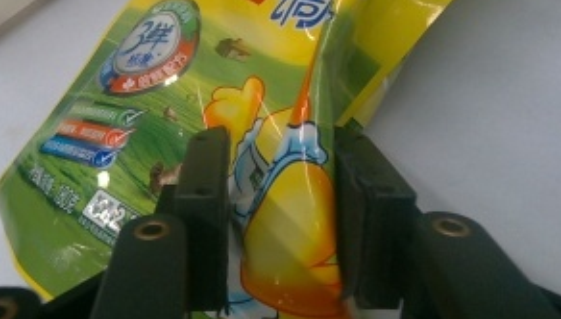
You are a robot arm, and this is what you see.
So how far away from us is the pouch at <218, 75> in this picture? The camera is 12.0 cm from the pouch at <218, 75>.
Give me the direct distance from the pouch at <218, 75> to the surface at <170, 33>. 3.3 cm or so.
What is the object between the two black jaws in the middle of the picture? a green and yellow printed packet
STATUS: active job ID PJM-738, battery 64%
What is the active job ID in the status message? PJM-738
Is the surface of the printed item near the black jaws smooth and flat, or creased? creased
From the camera, how far is the surface at <448, 77>? That's 13.1 cm.
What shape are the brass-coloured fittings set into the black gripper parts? round rings
